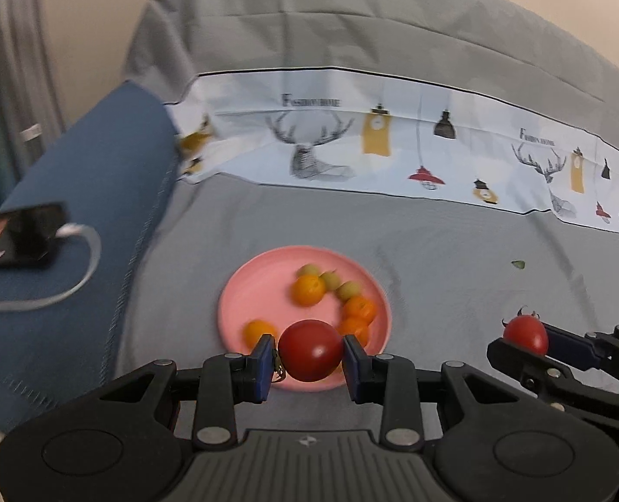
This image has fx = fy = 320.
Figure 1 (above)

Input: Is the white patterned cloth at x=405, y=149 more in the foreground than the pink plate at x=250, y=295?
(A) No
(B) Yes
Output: A
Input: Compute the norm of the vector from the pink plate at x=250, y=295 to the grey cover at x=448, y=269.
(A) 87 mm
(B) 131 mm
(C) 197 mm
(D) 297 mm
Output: D
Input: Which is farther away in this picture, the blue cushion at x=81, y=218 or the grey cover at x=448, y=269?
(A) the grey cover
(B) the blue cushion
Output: A
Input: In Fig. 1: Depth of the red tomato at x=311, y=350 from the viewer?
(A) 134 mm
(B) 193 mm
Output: A
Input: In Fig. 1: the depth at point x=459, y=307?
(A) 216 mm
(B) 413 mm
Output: B
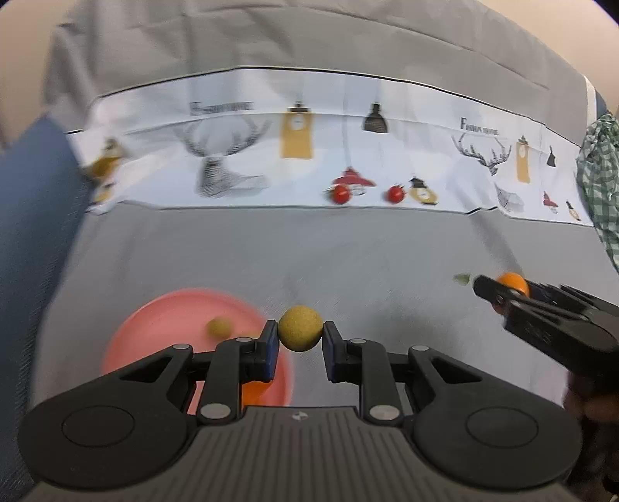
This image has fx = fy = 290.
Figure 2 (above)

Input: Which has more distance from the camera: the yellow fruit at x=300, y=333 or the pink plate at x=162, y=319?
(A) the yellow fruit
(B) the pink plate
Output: B
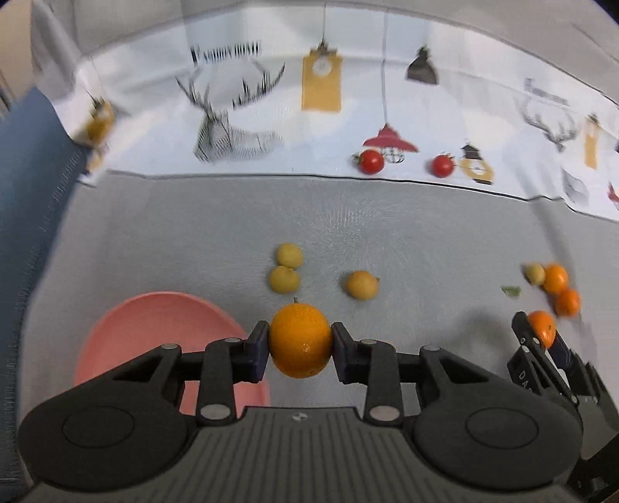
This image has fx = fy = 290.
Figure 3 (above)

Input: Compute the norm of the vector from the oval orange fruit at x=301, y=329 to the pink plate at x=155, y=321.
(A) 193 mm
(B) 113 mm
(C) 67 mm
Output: A
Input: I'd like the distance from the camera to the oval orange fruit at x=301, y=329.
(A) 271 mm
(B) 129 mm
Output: B
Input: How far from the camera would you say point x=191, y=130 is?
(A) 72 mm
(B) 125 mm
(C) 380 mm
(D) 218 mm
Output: C
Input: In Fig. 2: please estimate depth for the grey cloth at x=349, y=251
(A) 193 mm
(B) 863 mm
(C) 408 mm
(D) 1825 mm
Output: C
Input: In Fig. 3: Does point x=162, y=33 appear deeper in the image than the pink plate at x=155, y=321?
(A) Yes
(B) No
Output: A
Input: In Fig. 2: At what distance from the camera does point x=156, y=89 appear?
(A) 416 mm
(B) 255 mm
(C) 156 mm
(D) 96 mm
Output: A
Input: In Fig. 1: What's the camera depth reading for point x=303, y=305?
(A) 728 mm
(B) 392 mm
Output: B
